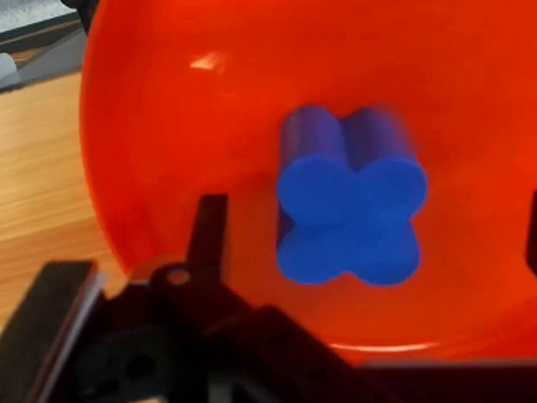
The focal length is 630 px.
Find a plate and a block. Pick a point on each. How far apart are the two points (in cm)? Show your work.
Plate: at (502, 55), depth ≈ 16.8 cm
Block: at (353, 219), depth ≈ 15.8 cm
Offset in the image plane ≈ 5.9 cm
Depth offset = 16.8 − 15.8 = 1.0 cm
Total distance = √(offset in the image plane² + depth offset²) = √(5.9² + 1.0²) = 6.0 cm
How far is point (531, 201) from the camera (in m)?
0.181
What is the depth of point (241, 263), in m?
0.197
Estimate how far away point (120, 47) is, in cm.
17.4
